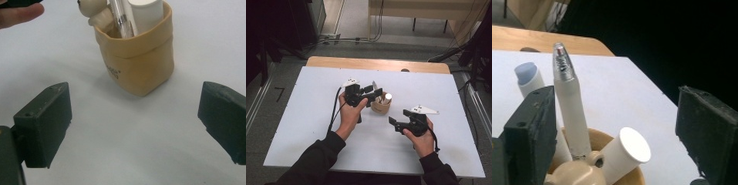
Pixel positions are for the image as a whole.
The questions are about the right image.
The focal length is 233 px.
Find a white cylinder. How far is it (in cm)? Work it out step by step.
Location: (627, 151)
Endpoints: (611, 140), (631, 170)
Size in pixels = √((631 - 611)² + (170 - 140)²) = 36 px
True size ≈ 2.4 cm
Distance from the camera = focal length · true size / size in pixels = 233 · 2.4 / 36 = 15.5 cm
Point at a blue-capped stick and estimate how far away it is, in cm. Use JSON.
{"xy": [528, 78], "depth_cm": 9.6}
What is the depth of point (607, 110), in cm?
35.1
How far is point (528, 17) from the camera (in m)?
1.878
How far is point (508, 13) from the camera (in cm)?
199.2
